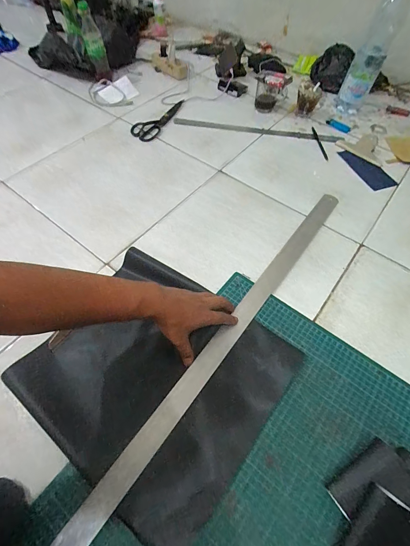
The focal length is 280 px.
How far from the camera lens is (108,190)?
2.383ft

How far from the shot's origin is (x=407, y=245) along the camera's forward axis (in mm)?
646

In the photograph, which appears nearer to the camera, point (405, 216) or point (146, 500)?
point (146, 500)

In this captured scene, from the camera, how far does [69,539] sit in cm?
35.8

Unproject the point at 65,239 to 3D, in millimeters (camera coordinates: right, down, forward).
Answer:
(-310, -76, 619)

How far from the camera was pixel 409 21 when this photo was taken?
0.914 m

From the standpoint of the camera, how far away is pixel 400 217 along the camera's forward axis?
0.684 m

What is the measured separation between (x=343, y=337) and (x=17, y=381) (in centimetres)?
56.2

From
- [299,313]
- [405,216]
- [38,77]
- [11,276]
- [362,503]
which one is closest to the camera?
[11,276]

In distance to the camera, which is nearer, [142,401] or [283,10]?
[142,401]

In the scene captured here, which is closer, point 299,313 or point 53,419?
point 53,419

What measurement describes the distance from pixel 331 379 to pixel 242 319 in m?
0.175

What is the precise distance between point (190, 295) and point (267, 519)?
0.320m

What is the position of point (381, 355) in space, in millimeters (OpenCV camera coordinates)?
(311, 145, 509)

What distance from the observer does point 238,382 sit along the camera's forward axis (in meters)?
0.472

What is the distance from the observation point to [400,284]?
0.593 m

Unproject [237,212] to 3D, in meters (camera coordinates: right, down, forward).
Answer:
(0.080, -0.148, 0.689)

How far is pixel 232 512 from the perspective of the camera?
0.387 m

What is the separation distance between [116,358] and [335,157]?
0.771m

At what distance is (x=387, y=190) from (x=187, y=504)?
0.803 metres

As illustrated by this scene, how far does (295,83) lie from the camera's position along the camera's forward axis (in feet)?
3.445

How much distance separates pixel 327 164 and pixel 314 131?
155 millimetres

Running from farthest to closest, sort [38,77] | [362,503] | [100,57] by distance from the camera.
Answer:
[38,77] → [100,57] → [362,503]
